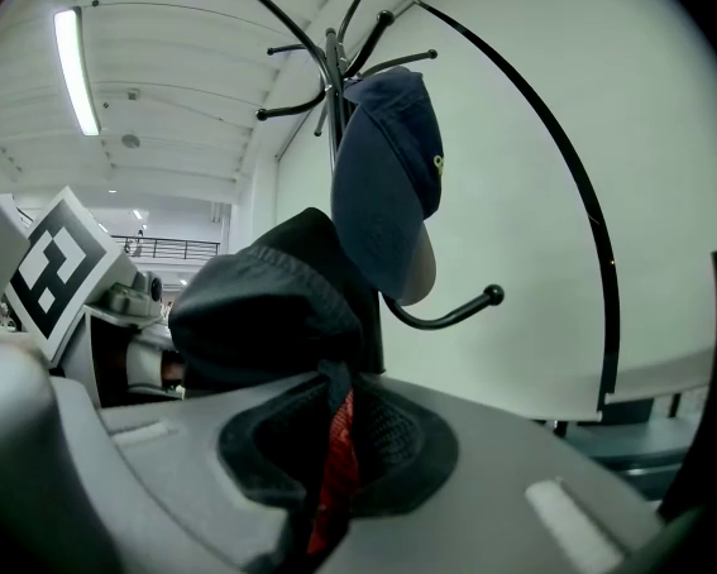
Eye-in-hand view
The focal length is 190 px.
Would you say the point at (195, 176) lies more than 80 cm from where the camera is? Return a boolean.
true
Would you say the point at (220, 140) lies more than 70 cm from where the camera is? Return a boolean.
true
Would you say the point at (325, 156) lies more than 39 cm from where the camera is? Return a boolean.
true
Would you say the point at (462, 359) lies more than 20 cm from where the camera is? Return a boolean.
true
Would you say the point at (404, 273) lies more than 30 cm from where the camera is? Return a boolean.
false
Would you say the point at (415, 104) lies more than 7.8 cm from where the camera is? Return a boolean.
true
